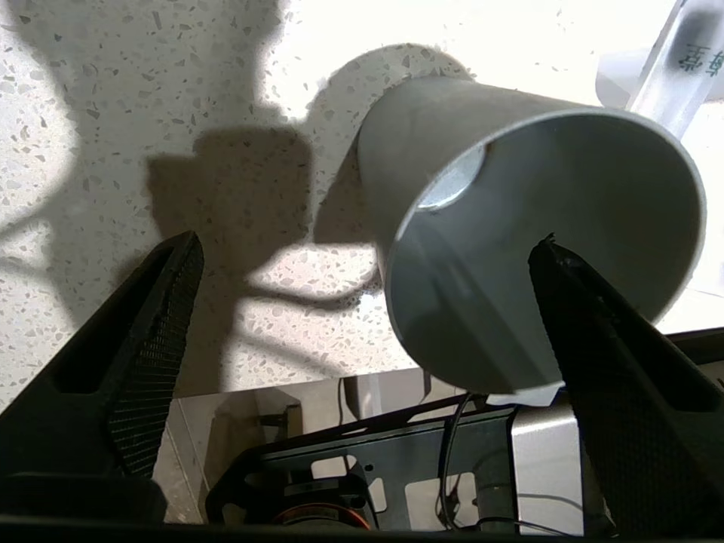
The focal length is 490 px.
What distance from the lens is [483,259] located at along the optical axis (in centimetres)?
18.8

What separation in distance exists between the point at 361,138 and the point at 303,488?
279 mm

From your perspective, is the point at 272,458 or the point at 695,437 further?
the point at 272,458

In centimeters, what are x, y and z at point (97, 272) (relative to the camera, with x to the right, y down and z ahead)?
(-12.4, 0.1, 22.3)

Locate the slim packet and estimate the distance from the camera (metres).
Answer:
(692, 57), 0.202 metres

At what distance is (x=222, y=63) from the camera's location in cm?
19.0

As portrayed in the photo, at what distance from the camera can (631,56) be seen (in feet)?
0.696

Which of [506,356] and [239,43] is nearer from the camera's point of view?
[506,356]

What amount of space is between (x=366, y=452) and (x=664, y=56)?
0.968ft

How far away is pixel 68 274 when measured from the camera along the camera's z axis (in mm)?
221

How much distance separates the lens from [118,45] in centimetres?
18.1

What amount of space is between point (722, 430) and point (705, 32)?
0.187m

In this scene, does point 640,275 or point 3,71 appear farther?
point 3,71

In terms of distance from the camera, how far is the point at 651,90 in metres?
0.212

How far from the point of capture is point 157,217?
0.704 ft

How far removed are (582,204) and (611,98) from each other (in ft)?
0.303

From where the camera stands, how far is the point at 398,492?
1.244 feet

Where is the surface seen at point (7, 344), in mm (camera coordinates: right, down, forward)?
(-177, 37, 234)
